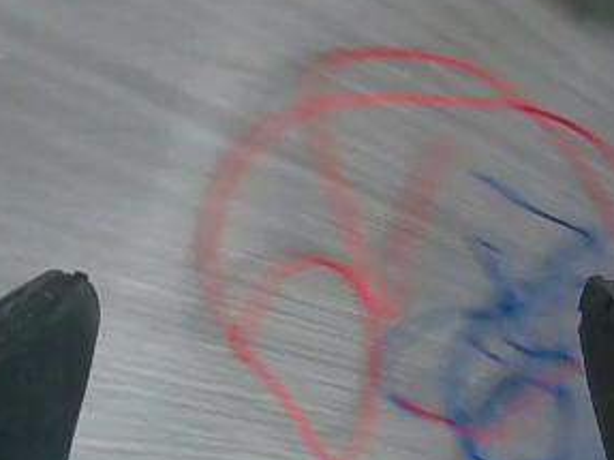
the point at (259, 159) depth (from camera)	28.1 centimetres.
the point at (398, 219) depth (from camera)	32.1 centimetres.
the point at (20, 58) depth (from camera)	23.1 centimetres.
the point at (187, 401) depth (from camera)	28.1 centimetres.
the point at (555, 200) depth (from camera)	37.4 centimetres.
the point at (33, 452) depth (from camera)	12.2 centimetres.
